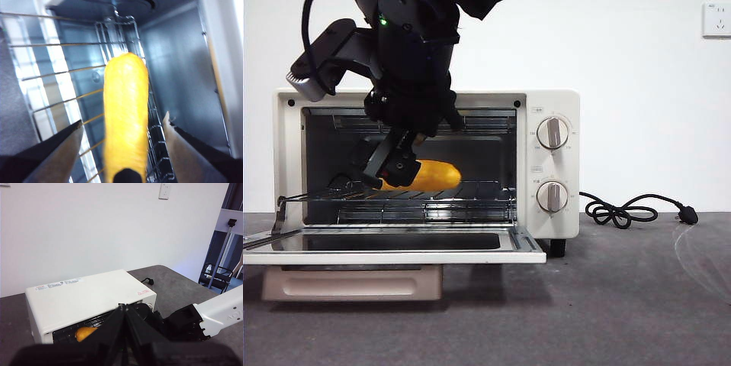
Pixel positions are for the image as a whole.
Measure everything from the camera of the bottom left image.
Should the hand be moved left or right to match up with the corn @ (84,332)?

Left

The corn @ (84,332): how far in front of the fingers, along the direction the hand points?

10.7 inches

